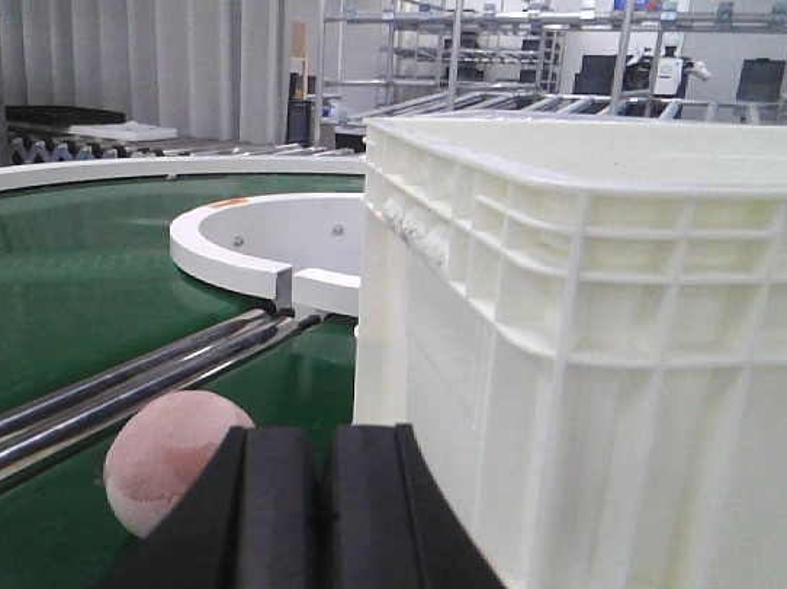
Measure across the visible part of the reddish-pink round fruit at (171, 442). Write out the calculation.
Physical size ~ 7.7 cm
Edges: (110, 506), (218, 395)
Size in the image = sqrt((218 - 110)**2 + (506 - 395)**2) = 155 px
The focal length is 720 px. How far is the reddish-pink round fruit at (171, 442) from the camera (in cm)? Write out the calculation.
Distance = focal length * physical size / size in the image = 720 * 7.7 / 155 = 35.8 cm
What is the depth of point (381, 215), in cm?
39.9
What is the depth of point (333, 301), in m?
0.744
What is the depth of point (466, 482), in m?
0.316
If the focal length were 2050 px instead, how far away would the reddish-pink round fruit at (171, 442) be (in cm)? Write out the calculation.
Distance = focal length * physical size / size in the image = 2050 * 7.7 / 155 = 101.8 cm
